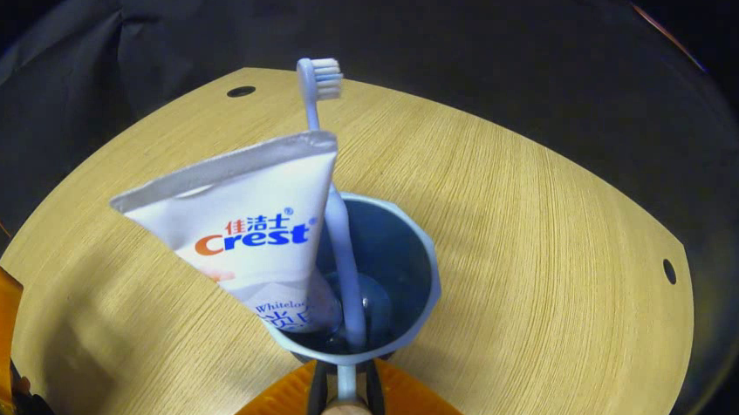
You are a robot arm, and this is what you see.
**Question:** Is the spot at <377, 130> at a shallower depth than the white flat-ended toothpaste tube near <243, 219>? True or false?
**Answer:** False

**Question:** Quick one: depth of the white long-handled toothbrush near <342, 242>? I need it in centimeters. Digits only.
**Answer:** 13.3

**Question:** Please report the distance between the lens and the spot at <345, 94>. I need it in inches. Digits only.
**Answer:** 18.8

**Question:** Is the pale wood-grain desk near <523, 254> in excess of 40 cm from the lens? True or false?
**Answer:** False

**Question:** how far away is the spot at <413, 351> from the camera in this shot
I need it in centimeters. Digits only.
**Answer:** 18.8

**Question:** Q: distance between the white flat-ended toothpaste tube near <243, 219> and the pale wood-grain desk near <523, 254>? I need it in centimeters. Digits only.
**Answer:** 28.6

